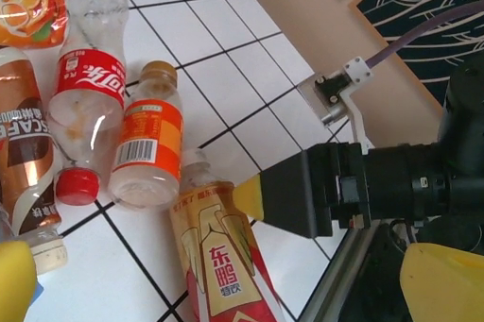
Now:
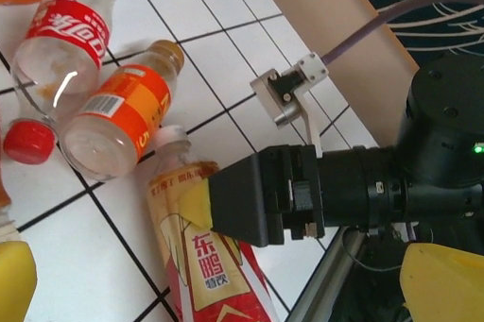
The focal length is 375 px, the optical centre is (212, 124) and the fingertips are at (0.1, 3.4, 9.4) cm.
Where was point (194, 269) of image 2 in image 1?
[210, 278]
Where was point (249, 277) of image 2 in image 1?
[260, 286]
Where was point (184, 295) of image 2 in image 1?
[202, 301]
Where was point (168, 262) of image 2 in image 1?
[188, 271]
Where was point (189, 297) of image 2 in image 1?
[206, 304]
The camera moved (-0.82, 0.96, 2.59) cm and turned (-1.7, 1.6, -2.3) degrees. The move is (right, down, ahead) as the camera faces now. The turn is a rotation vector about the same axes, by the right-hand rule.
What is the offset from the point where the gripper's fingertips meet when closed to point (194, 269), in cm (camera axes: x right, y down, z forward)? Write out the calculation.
Same point in image 1: (210, 278)
Lens distortion: small
Corrected for the turn = (210, 278) rotated by (1.7, -1.6, 2.3) degrees = (194, 265)
Disparity in y = 265 - 269 = -4 px, too small to triangulate
Depth by eye ≈ 24.8 cm
Right of the camera = (x - centre x) · depth / focal length = (194 - 212) · 24.8 / 375 = -1.2 cm
Down from the camera = (y - centre y) · depth / focal length = (269 - 124) · 24.8 / 375 = 9.6 cm
From the fingertips = (right, down, depth) - fingertips = (-1.2, 9.6, 24.8) - (0.1, 3.4, 9.4) = (-1.3, 6.2, 15.4) cm
Between the fingers? no
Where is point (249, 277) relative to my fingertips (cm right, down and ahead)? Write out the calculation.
Same point in image 1: (260, 286)
Lens distortion: small
Corrected for the turn = (260, 286) rotated by (1.7, -1.6, 2.3) degrees = (243, 274)
Disparity in x = 243 - 249 = -6 px, too small to triangulate
Depth by eye ≈ 25.2 cm
Right of the camera = (x - centre x) · depth / focal length = (249 - 212) · 25.2 / 375 = 2.5 cm
Down from the camera = (y - centre y) · depth / focal length = (277 - 124) · 25.2 / 375 = 10.3 cm
From the fingertips = (right, down, depth) - fingertips = (2.5, 10.3, 25.2) - (0.1, 3.4, 9.4) = (2.4, 6.9, 15.8) cm
Between the fingers? no
